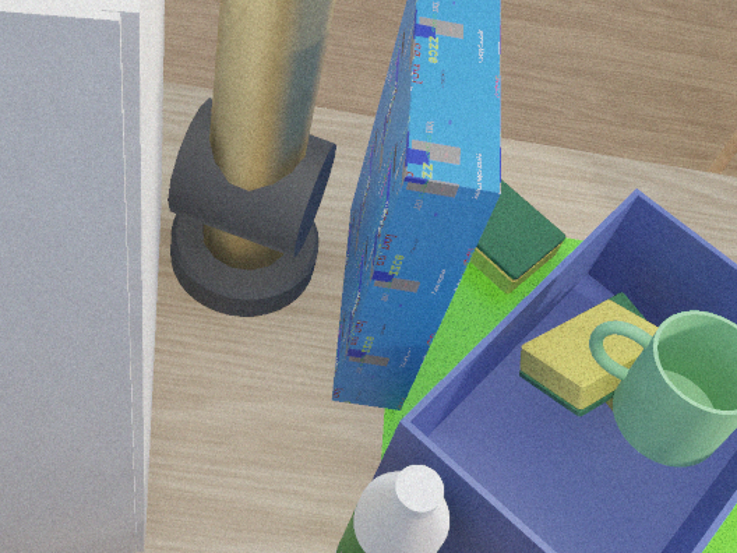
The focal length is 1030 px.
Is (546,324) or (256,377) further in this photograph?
(546,324)

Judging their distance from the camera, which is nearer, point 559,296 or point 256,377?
point 256,377

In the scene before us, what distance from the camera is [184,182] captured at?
75.0 cm

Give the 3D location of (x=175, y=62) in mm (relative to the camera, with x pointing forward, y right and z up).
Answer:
(2236, -418, 464)

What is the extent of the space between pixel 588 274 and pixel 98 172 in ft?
2.084

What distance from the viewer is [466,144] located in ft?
1.984

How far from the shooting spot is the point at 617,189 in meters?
0.998

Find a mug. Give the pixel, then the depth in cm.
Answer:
(698, 370), 77.2 cm

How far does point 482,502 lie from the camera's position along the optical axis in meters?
0.673

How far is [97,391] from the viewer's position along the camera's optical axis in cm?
51.1

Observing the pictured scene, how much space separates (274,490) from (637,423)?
0.883 ft

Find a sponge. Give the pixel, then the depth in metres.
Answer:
(574, 362), 0.772 metres

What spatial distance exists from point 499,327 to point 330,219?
0.234 metres

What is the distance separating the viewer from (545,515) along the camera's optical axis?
0.796m

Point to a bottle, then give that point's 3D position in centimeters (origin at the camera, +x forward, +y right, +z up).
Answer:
(391, 536), at (64.0, 1.4, -16.1)

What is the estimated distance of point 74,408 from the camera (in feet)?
1.723

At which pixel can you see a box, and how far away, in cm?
[422, 180], 58.6 cm

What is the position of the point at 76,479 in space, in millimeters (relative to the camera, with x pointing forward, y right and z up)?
(603, -171, -118)

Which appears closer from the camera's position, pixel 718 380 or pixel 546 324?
pixel 718 380

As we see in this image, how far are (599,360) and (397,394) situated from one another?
0.157 m

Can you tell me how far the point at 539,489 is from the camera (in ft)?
2.647
